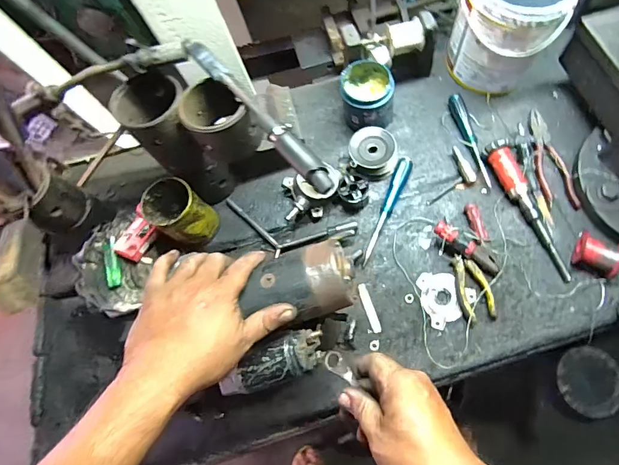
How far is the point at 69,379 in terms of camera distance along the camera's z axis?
66.7cm

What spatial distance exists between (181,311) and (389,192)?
384 millimetres

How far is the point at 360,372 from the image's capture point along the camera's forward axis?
0.413 meters

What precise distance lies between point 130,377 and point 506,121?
2.223ft

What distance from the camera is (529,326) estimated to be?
21.82 inches

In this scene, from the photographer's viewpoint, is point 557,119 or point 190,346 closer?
point 190,346

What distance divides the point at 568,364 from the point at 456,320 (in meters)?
0.886

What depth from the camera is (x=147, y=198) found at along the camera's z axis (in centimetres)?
63.2

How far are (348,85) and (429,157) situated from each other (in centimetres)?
19.8

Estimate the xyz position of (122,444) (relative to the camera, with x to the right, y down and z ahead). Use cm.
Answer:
(-14.0, 16.1, 34.8)

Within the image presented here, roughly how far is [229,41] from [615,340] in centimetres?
143.9

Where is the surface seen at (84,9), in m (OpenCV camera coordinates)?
(-1.032, -1.044, 1.902)

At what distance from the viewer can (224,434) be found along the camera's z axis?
60.7cm

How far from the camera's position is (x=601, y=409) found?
111.0cm

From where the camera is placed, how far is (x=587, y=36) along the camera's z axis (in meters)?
0.537

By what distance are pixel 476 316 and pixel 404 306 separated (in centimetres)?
10.9

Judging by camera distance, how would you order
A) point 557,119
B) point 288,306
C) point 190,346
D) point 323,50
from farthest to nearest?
point 323,50 > point 557,119 > point 288,306 > point 190,346

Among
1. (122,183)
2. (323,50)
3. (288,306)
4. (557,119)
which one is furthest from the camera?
(323,50)

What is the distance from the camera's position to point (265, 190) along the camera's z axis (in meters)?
0.714

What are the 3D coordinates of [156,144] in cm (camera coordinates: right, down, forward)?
(-20.7, -12.5, 57.2)

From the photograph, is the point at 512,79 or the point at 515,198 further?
the point at 512,79

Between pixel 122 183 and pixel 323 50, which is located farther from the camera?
pixel 323 50

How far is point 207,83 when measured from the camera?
0.531 metres
